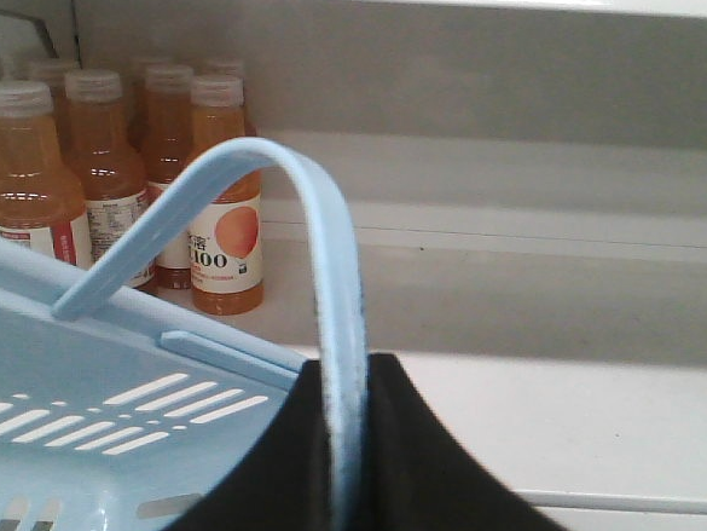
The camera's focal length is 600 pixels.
the spot at 208,159/the spot at 404,478 farther from lens = spot at 208,159
the spot at 700,64 distance to camera (meters) = 0.579
the spot at 24,130/the spot at 447,64 closer to camera = spot at 24,130
distance camera to the spot at 273,195 (meters) = 0.633
distance camera to the spot at 440,138 (meters) = 0.627
3D dist the spot at 273,195 to the spot at 208,159 (meters) = 0.517
the spot at 404,478–the spot at 700,64 distance (meters) = 0.640
